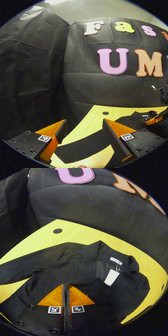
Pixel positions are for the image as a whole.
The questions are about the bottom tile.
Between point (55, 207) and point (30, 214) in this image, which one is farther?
point (30, 214)

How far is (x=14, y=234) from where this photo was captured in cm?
54.0

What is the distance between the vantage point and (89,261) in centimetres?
27.2

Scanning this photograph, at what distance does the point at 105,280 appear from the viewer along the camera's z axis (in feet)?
0.74

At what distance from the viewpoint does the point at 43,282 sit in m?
0.20

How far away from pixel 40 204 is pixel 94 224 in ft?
1.80

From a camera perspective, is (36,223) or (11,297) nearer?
(11,297)

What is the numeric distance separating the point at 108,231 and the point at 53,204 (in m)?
0.48

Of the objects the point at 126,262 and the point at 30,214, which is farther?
the point at 30,214

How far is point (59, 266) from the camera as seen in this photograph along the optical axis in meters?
0.25

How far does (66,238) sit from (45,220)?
1.666 ft

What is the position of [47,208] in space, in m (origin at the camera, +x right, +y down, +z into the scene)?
(-0.286, -0.455, 0.537)

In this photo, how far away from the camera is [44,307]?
54 mm

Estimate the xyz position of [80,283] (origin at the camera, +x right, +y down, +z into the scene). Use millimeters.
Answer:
(-6, 103, 209)

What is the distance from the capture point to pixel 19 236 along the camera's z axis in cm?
60.0

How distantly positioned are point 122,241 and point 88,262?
0.27 metres

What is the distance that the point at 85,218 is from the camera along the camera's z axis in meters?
0.48
